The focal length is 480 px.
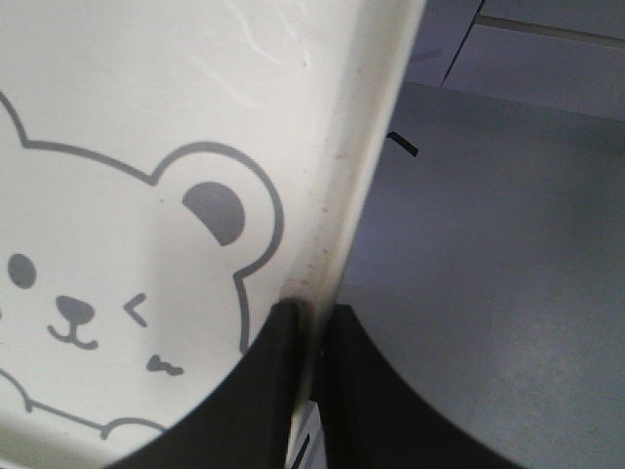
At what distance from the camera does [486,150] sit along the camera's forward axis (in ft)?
3.423

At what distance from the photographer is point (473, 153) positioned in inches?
41.46

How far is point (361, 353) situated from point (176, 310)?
55 millimetres

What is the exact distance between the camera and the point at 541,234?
1.020 meters

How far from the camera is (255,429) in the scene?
66 mm

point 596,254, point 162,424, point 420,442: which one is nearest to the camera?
point 420,442

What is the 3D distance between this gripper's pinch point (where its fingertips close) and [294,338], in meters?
0.023

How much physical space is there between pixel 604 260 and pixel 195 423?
3.528ft

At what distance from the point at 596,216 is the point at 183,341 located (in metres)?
1.032

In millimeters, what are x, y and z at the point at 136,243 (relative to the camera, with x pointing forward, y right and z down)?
(121, -43, 7)

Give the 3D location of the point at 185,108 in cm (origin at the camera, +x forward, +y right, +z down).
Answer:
(11.1, -2.9, -2.5)

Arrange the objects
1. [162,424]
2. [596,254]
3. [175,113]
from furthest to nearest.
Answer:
1. [596,254]
2. [162,424]
3. [175,113]

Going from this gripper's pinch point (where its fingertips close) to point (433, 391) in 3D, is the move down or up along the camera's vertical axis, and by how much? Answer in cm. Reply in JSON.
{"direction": "down", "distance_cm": 30.6}

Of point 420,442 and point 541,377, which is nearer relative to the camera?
point 420,442

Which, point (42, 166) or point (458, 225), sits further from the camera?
point (458, 225)

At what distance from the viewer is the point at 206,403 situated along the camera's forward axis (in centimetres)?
7.4

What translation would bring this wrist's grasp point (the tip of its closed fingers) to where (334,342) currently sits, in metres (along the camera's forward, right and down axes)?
(-0.025, 0.005, -0.005)

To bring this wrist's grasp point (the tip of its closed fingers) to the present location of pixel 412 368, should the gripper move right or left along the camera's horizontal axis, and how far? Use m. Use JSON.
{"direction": "right", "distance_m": 0.199}

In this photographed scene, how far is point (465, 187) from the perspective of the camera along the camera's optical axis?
1055 millimetres

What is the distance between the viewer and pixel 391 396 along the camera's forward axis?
7.7 centimetres

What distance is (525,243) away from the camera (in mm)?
1037

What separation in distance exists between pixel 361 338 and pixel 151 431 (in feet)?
0.257

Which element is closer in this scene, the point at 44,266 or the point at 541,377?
the point at 44,266

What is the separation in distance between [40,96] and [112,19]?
2.5 centimetres

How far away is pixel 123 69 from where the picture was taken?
0.372ft

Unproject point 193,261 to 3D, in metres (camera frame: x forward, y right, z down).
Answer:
(0.119, -0.029, 0.011)

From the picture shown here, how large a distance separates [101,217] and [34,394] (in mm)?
64
